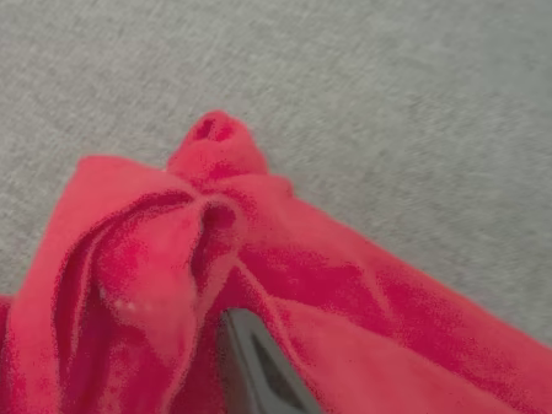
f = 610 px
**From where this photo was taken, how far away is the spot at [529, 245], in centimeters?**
16.4 centimeters

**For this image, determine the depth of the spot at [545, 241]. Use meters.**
0.165 meters

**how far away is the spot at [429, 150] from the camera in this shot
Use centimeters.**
17.2 centimeters

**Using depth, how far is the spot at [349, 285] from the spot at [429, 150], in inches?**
2.0 inches

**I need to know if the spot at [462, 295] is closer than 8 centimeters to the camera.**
no

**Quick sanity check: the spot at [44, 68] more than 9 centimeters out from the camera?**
yes

